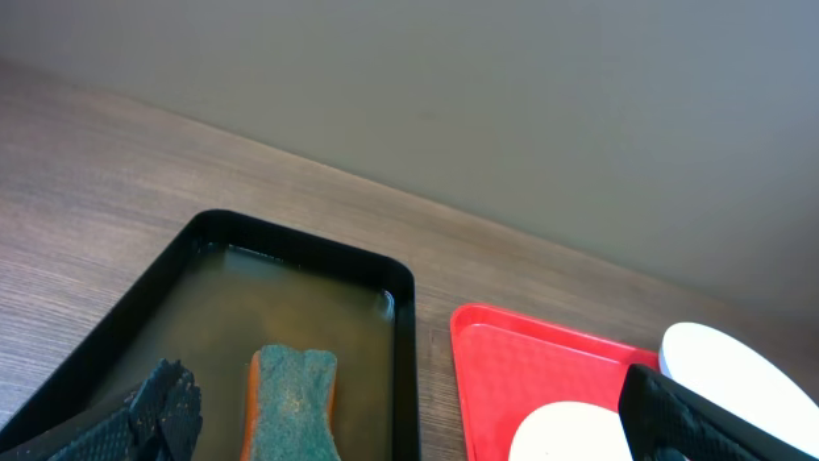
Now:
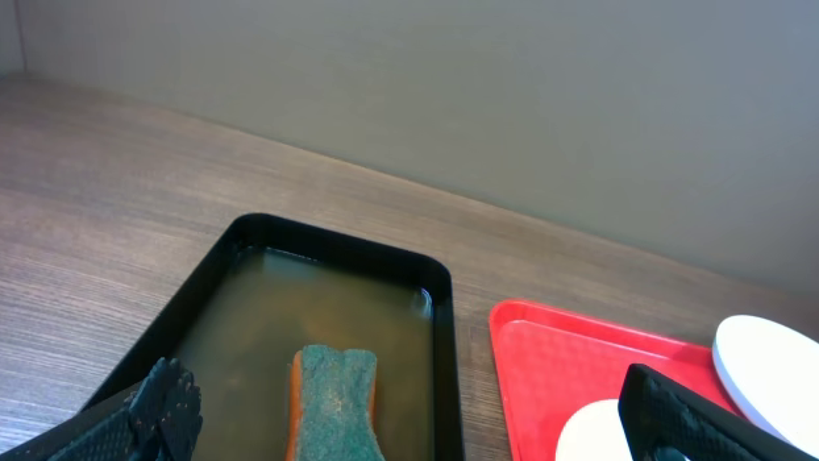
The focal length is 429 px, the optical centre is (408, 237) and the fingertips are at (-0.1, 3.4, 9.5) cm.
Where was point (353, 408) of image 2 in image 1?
[311, 408]
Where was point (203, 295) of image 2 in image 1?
[158, 292]
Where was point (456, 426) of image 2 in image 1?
[414, 427]
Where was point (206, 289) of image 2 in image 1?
[162, 285]
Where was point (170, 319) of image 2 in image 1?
[122, 316]
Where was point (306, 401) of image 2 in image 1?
[263, 401]
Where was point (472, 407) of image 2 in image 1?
[430, 408]
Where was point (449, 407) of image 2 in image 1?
[408, 409]
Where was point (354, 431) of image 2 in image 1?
[311, 432]
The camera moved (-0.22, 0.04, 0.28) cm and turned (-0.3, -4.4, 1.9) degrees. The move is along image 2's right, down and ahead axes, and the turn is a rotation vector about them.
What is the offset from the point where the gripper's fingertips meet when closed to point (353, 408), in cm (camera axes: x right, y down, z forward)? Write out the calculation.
Match in image 1: (311, 408)
Lens distortion: small
With the camera's turn undone = (311, 408) rotated by (0.3, 4.4, -1.9) degrees = (351, 406)
Parallax in x = 351 - 353 = -2 px, too small to triangulate
Depth by eye ~ 24.1 cm
Right of the camera = (x - centre x) * depth / focal length = (353 - 408) * 24.1 / 429 = -3.1 cm
Down from the camera = (y - centre y) * depth / focal length = (408 - 237) * 24.1 / 429 = 9.6 cm
From the fingertips = (right, down, depth) - fingertips = (-3.1, 9.6, 24.1) - (-0.1, 3.4, 9.5) = (-3.0, 6.2, 14.6) cm
Between the fingers? no
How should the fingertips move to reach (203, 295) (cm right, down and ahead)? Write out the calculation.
Match in image 1: (158, 292)
Lens distortion: small
With the camera's turn undone = (158, 292) rotated by (0.3, 4.4, -1.9) degrees = (202, 295)
Parallax in x = 202 - 203 = -1 px, too small to triangulate
Depth by eye ~ 30.7 cm
Right of the camera = (x - centre x) * depth / focal length = (203 - 408) * 30.7 / 429 = -14.7 cm
Down from the camera = (y - centre y) * depth / focal length = (295 - 237) * 30.7 / 429 = 4.2 cm
From the fingertips = (right, down, depth) - fingertips = (-14.7, 4.2, 30.7) - (-0.1, 3.4, 9.5) = (-14.6, 0.8, 21.2) cm
Between the fingers? no
